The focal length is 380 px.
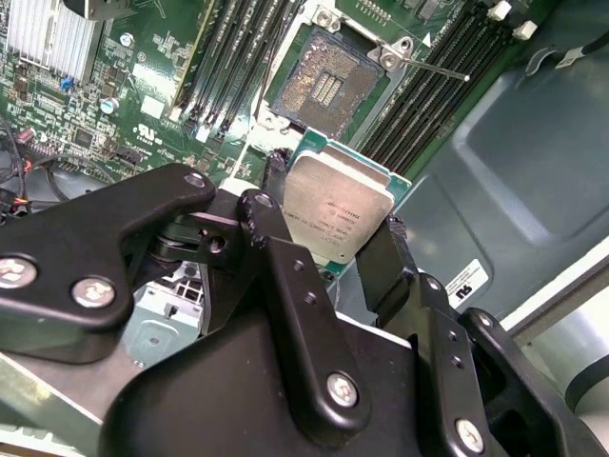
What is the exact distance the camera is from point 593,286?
0.137 metres

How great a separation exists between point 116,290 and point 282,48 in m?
0.204

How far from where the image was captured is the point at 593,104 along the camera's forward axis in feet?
0.565

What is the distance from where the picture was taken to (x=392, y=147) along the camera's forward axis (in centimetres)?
26.4

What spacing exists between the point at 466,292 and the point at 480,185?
66mm

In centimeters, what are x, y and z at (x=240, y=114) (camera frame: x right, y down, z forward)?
(-4.2, -7.5, 25.2)

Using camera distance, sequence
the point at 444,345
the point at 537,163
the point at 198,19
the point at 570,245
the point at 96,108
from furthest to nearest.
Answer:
the point at 96,108, the point at 198,19, the point at 537,163, the point at 570,245, the point at 444,345

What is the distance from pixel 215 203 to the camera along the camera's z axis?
0.112 m

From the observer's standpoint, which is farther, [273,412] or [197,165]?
[197,165]

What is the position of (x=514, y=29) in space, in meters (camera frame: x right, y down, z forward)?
(0.120, -0.112, 0.212)

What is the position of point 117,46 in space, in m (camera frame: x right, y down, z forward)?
(-0.114, -0.111, 0.229)

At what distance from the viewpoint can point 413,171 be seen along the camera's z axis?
0.276m

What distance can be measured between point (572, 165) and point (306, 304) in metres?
0.158

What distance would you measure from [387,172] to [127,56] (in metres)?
0.187

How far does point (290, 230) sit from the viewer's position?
15.0 cm

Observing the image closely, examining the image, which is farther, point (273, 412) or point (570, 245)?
point (570, 245)

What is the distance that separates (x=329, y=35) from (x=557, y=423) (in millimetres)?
215

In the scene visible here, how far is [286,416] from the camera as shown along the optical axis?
0.061 metres

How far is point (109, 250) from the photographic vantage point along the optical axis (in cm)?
7.0

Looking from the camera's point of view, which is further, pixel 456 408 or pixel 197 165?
pixel 197 165

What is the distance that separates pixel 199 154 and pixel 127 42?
81mm

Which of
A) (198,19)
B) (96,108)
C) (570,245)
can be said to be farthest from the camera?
(96,108)

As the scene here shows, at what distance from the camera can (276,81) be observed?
239 millimetres
